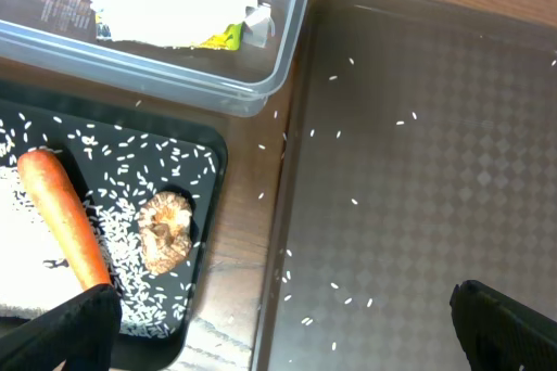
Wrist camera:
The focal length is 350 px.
How far are you from the shallow black tray at (466,179)? Measure from the fingertips. 29.4 centimetres.
How far the fingers are from the carrot at (43,177)? 25.2 centimetres.
If you want to line up with the small brown wrinkled food chunk at (165,213), is it a left or a right move? Left.
What's the remaining forward stroke to the small brown wrinkled food chunk at (165,213)? 16.9 centimetres.
